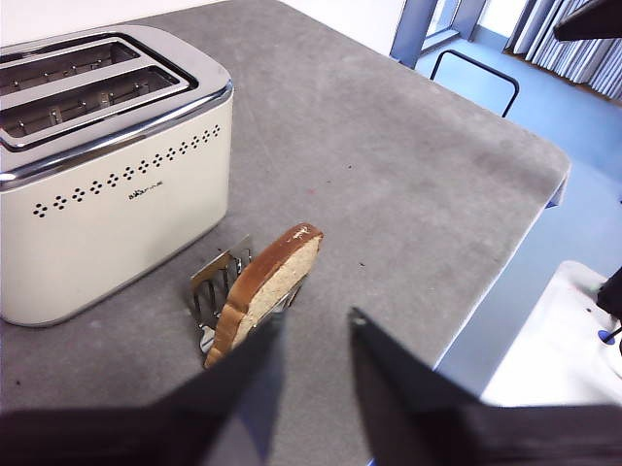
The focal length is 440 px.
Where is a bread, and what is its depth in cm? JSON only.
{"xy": [277, 277], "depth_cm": 32.6}
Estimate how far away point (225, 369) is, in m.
0.093
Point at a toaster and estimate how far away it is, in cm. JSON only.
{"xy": [108, 176], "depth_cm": 32.6}
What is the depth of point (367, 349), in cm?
10.3
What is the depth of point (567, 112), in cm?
270.0
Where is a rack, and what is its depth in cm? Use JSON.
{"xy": [217, 277], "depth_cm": 46.6}
